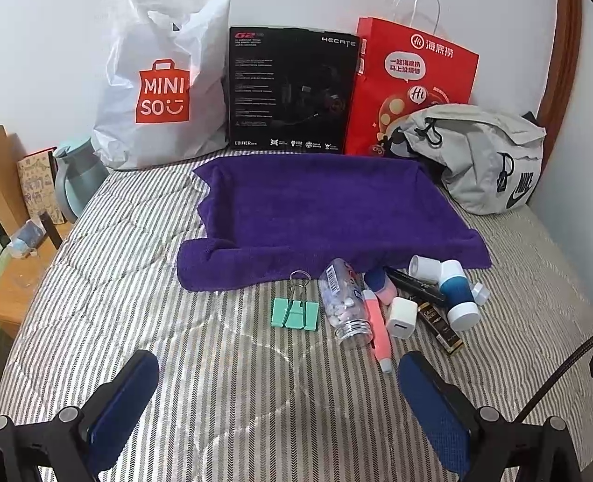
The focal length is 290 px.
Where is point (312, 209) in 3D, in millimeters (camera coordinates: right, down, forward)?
(21, -43, 387)

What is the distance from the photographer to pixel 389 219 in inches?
15.30

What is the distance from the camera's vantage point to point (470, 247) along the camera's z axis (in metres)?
0.321

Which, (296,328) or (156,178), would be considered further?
(156,178)

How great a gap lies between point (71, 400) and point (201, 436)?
132 mm

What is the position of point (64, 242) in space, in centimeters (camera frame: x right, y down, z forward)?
(-33.3, -0.7, 31.4)

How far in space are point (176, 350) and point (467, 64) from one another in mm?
629

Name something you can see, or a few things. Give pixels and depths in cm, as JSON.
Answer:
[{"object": "white Miniso bag", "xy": [162, 87], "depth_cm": 35.1}, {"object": "purple towel", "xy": [321, 208], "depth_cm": 38.9}, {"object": "teal kettle", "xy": [74, 175], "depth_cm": 41.9}, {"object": "dark box", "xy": [442, 327], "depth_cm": 25.7}, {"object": "green binder clip", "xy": [296, 313], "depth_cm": 25.7}, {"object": "white charger cube", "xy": [403, 318], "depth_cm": 24.6}]

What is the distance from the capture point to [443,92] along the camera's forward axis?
423 millimetres

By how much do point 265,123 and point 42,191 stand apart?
2.053ft

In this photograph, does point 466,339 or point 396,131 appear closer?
point 466,339

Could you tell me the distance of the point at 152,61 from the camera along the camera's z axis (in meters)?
0.330

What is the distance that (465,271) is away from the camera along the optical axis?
0.332m

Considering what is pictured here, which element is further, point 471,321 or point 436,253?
point 436,253

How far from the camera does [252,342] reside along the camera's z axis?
24.3cm

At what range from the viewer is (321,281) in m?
0.282

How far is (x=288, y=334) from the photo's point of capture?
0.253 metres

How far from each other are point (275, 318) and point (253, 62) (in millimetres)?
397
